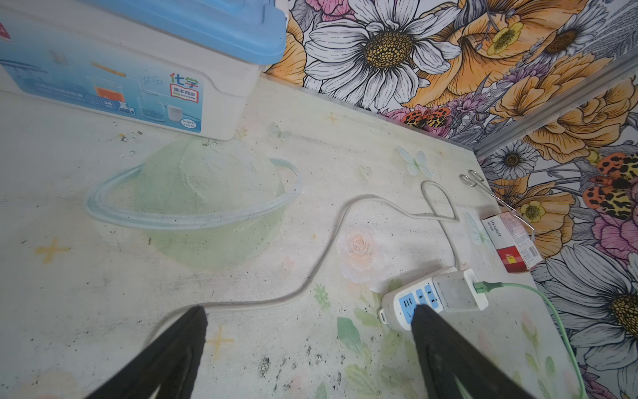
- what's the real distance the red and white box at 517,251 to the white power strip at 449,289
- Around 328 millimetres.
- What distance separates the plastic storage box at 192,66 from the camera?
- Around 232 millimetres.
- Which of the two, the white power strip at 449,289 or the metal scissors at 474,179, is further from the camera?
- The metal scissors.
